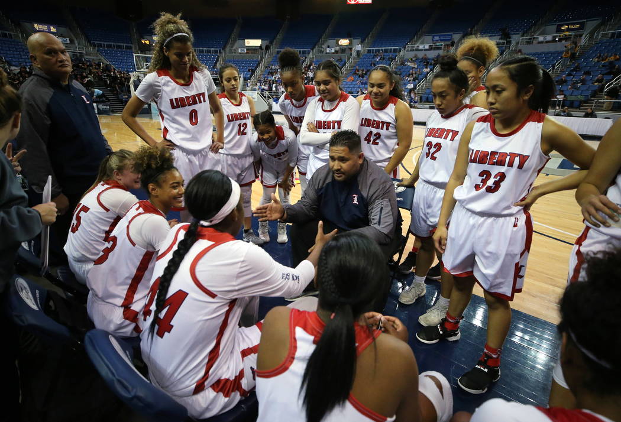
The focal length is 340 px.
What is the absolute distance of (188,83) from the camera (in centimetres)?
299

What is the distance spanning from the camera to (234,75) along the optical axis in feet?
12.4

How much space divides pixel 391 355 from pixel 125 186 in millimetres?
2252

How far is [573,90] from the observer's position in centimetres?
1414

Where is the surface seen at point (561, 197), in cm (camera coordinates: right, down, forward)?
(485, -27, 649)

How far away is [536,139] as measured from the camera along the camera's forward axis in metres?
1.74

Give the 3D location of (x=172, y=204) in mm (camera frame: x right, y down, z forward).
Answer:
(-948, -47, 2318)

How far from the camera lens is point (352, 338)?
0.95 m

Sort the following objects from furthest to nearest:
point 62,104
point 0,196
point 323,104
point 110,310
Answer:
point 323,104, point 62,104, point 110,310, point 0,196

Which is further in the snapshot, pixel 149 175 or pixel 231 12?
pixel 231 12

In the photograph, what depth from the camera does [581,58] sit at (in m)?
16.8

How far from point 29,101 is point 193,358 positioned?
2393 millimetres

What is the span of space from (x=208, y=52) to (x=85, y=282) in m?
31.3

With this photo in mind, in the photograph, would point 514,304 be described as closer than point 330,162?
No

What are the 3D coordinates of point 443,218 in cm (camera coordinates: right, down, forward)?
(87, 5, 221)

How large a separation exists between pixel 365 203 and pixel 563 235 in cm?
382

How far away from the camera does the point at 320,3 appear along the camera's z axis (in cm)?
2775

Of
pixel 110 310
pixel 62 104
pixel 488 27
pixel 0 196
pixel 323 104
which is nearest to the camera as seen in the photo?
pixel 0 196

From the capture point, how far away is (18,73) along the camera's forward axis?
17.3m

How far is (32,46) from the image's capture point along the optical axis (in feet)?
8.09

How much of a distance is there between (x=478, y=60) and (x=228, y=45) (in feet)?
102

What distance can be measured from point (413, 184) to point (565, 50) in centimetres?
2043

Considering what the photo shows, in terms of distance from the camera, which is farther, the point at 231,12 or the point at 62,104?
the point at 231,12
